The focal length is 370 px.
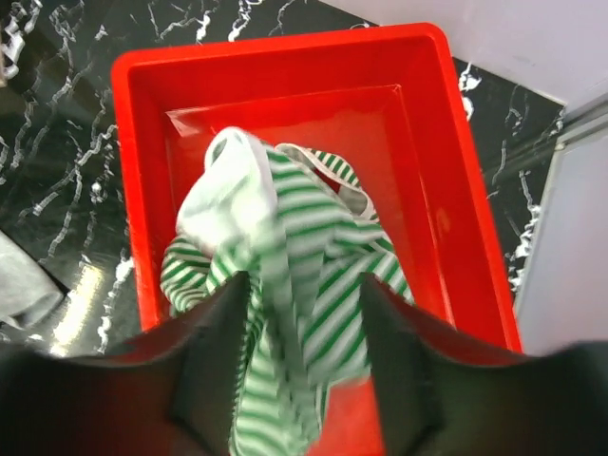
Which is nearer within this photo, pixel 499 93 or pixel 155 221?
pixel 155 221

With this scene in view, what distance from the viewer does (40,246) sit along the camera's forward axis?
34.8cm

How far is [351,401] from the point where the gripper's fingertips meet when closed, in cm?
25.9

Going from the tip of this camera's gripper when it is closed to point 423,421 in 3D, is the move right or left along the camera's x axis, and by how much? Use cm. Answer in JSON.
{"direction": "right", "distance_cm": 2.7}

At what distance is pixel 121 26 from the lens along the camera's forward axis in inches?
15.18

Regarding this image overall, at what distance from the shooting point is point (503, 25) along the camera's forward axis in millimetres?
361

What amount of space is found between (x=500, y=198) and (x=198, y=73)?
0.33 metres

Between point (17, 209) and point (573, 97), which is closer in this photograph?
point (17, 209)

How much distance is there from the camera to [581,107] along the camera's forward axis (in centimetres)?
41.9

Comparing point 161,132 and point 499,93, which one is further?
point 499,93

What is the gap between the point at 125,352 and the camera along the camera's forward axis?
0.237 feet

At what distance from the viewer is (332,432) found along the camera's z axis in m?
0.35

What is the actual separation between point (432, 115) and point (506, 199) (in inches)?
5.30

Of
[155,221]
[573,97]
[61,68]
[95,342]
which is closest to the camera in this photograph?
[155,221]

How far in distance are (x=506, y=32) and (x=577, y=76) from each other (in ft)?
0.31

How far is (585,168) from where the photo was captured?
1.343ft

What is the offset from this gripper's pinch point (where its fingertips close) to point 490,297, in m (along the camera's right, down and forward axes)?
(0.157, 0.036, 0.164)

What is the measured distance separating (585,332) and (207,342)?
37.3cm

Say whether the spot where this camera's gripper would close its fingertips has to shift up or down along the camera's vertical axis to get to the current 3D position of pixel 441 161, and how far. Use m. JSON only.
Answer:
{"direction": "up", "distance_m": 0.086}

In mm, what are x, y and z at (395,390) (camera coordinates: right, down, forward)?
(25, 45, 106)

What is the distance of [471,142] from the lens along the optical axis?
324 millimetres

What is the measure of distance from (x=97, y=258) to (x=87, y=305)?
0.04 m

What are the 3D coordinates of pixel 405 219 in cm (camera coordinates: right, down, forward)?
(10.2, -1.3, 38.8)

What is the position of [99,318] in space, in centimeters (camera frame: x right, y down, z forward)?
(-19.5, 8.1, 34.5)

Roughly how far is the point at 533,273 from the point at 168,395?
442 millimetres

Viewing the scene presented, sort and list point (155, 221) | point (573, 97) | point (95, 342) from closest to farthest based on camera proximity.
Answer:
point (155, 221), point (95, 342), point (573, 97)

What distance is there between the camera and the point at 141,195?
0.29m
